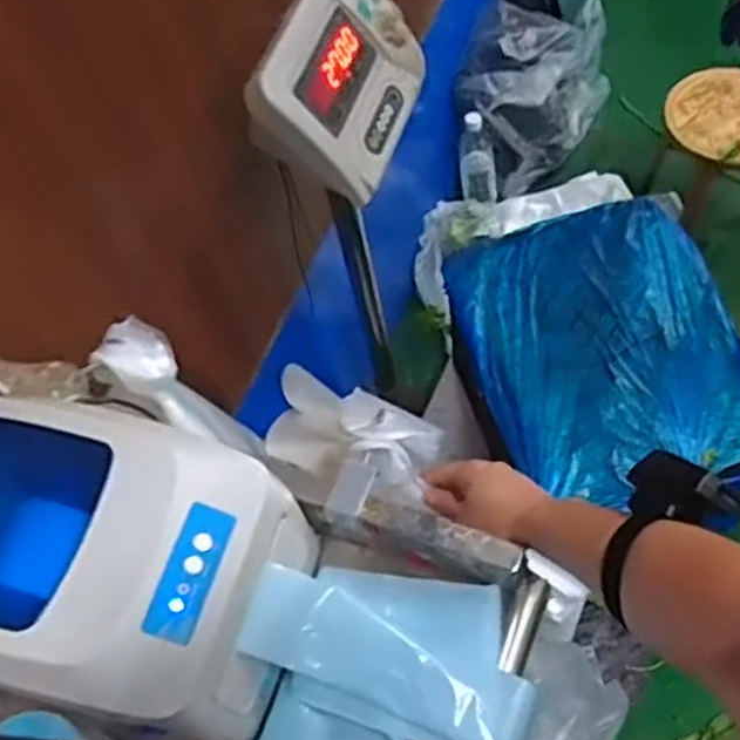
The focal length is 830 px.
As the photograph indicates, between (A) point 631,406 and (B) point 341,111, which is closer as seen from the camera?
(B) point 341,111

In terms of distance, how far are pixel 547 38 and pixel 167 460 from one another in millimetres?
1323

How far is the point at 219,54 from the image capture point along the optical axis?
1.002m

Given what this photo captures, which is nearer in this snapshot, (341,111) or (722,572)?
(722,572)

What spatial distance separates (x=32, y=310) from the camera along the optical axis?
791mm

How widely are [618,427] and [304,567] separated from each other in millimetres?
544

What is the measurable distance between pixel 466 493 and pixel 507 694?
15.5 centimetres

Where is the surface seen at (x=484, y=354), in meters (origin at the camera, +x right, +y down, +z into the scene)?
(0.161, -0.016, 1.122)

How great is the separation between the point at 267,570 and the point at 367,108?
55.3 centimetres

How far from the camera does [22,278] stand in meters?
0.779

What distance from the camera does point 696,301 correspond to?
3.583 feet

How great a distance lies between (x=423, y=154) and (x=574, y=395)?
76.7 centimetres

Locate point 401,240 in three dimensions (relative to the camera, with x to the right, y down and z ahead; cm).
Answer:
(7.4, -24.7, 171.0)

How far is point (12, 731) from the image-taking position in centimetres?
53.4

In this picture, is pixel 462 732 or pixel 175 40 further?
pixel 175 40

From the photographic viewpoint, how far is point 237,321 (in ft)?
3.551

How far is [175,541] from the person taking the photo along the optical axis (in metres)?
0.501

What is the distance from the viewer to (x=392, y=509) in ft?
1.905

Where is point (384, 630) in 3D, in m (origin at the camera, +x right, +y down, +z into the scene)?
(0.011, 0.181, 0.554)

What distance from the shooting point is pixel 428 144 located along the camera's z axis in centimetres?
165.5

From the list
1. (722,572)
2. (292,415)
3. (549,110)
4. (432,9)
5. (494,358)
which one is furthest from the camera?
(549,110)

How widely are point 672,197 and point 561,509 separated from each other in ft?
4.196

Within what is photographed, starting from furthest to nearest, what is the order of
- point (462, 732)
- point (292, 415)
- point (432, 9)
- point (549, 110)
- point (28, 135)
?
1. point (549, 110)
2. point (432, 9)
3. point (292, 415)
4. point (28, 135)
5. point (462, 732)
